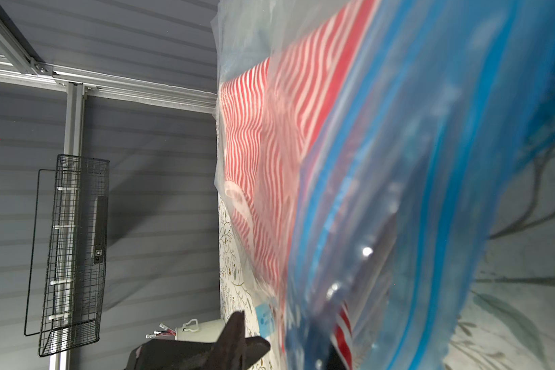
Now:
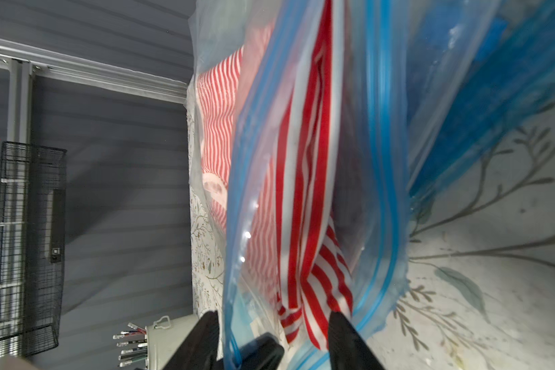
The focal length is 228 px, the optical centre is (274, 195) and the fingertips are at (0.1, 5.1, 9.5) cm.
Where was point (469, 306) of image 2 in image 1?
[521, 348]
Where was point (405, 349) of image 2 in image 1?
out of view
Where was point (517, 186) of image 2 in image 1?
out of view
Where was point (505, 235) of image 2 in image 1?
out of view
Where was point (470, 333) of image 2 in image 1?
out of view
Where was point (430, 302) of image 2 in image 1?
[469, 336]
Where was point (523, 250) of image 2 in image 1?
out of view
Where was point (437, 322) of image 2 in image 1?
[479, 362]
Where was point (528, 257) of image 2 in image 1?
out of view
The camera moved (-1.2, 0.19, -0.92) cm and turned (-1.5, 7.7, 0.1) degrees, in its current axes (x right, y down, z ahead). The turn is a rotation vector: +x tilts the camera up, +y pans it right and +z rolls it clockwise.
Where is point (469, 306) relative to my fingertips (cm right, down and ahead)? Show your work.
In image 1: (521, 348)
Lens distortion: small, but non-square pixels can throw off triangulation
Estimated depth: about 11.2 cm
Right of the camera: about 9.6 cm
Down from the camera: about 5.1 cm
Offset = (right, down, depth) - fingertips = (9.6, 5.1, 11.2) - (0.1, 5.1, 9.5) = (9.5, 0.0, 1.7) cm
Would the fingertips close on that exact spot? no
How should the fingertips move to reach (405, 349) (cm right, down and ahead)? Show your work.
In image 1: out of view, so can't triangulate
Estimated depth: about 13.8 cm
Right of the camera: about 8.0 cm
Down from the camera: about 8.8 cm
Offset = (right, down, depth) - fingertips = (8.0, 8.8, 13.8) - (0.1, 5.1, 9.5) = (7.9, 3.7, 4.3) cm
Would the fingertips close on that exact spot? no
